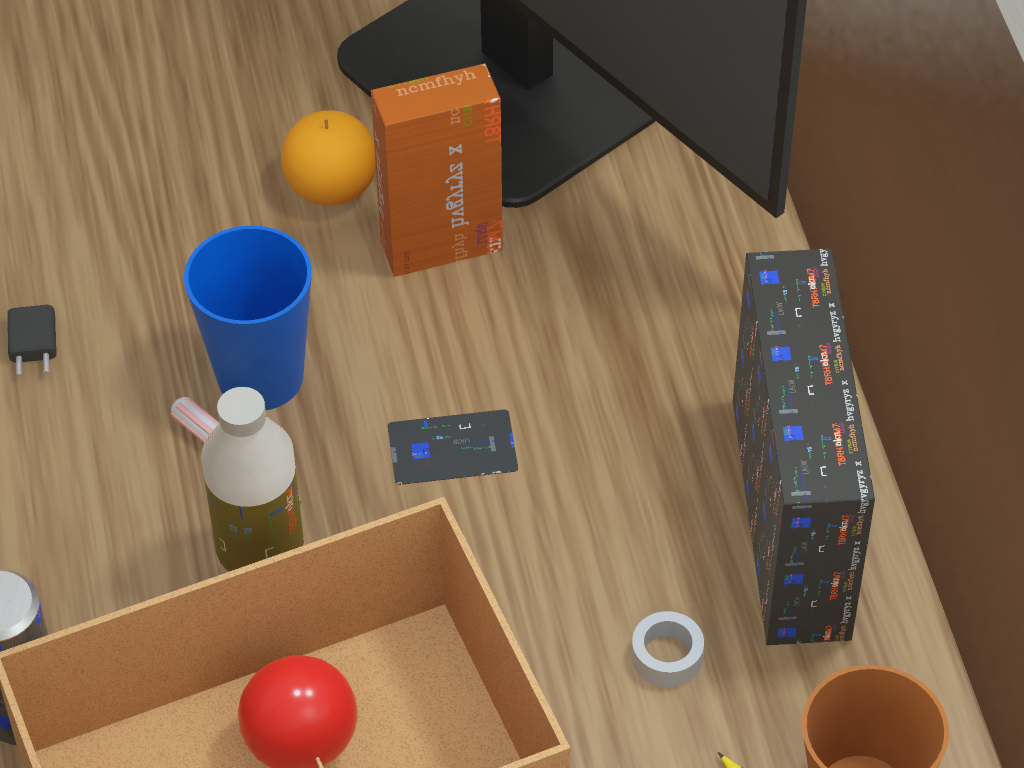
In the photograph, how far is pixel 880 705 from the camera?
1806mm

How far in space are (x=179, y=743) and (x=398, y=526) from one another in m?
0.203

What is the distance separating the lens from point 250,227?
1.971 metres

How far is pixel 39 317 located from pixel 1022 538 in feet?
2.494

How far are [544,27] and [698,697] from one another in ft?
1.723

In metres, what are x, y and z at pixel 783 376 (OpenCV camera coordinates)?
(0.173, -0.005, 1.827)

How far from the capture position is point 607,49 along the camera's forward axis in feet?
6.695

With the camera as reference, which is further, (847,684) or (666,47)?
(666,47)

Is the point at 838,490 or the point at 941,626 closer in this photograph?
the point at 838,490

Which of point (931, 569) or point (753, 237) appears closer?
point (753, 237)

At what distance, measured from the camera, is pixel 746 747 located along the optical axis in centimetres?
185.1

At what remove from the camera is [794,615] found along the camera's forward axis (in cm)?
187.0

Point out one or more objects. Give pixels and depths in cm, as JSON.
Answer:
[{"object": "bottle", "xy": [250, 483], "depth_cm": 183.0}]

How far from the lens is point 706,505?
6.453 feet

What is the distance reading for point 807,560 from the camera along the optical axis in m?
1.819

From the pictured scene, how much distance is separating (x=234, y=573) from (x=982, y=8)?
696 mm

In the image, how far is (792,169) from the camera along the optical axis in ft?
8.905

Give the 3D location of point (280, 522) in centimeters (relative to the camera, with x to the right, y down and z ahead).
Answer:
(-15.1, 9.1, 187.2)
